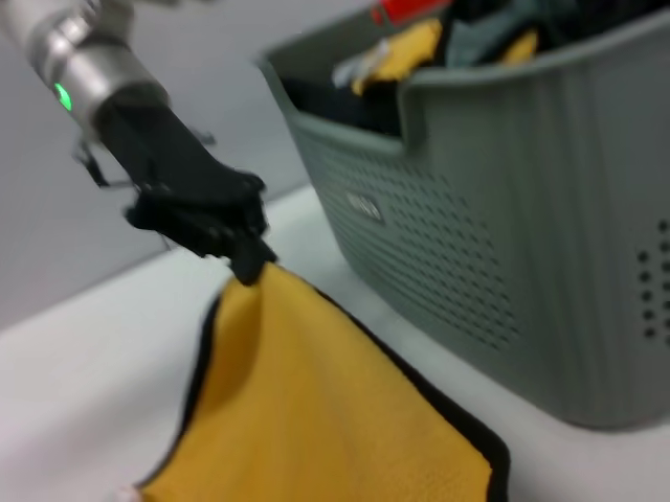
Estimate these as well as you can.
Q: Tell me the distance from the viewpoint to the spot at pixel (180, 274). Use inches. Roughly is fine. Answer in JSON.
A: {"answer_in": 27}
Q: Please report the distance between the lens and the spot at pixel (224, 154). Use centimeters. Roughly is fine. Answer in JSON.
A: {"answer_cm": 74}
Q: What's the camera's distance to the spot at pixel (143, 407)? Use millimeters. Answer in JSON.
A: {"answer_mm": 504}
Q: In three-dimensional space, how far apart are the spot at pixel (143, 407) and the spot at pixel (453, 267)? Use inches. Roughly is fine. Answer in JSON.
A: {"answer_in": 11}
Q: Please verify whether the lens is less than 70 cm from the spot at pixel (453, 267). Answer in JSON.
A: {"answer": true}
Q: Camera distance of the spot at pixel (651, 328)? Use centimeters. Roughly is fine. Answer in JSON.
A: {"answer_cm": 30}
